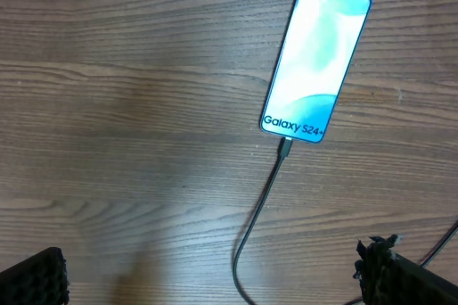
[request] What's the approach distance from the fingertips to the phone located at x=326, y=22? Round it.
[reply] Approx. 26 centimetres.
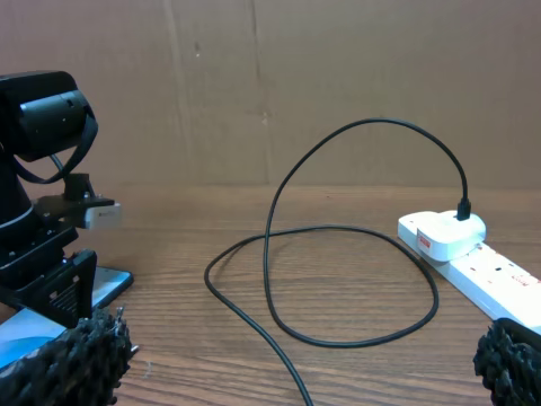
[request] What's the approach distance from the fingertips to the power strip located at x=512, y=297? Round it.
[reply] Approx. 19 centimetres.
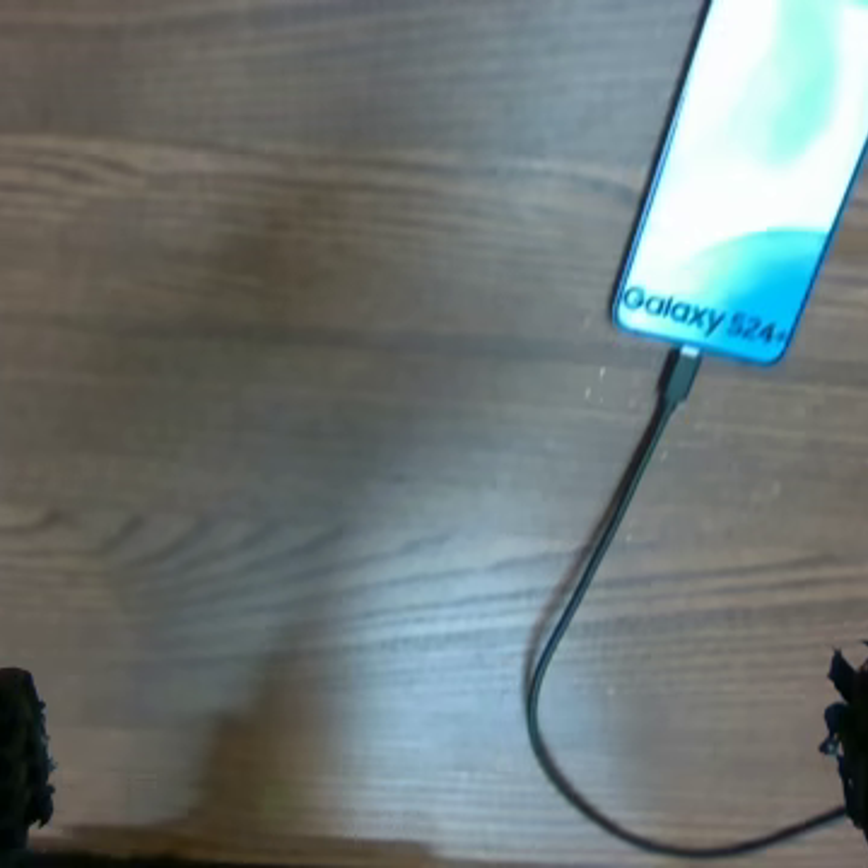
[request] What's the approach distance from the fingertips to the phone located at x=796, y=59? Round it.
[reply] Approx. 25 centimetres.
